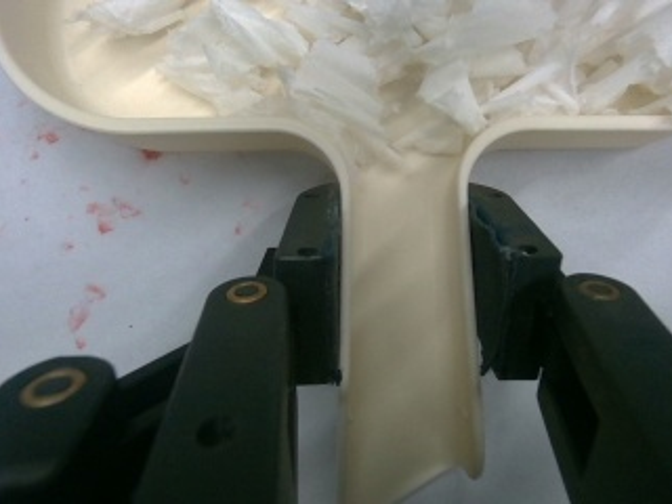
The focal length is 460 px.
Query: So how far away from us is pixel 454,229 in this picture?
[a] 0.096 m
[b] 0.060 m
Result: a
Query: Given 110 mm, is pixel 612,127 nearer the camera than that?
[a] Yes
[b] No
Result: a
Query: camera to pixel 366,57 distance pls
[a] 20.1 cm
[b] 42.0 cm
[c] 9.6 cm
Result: c
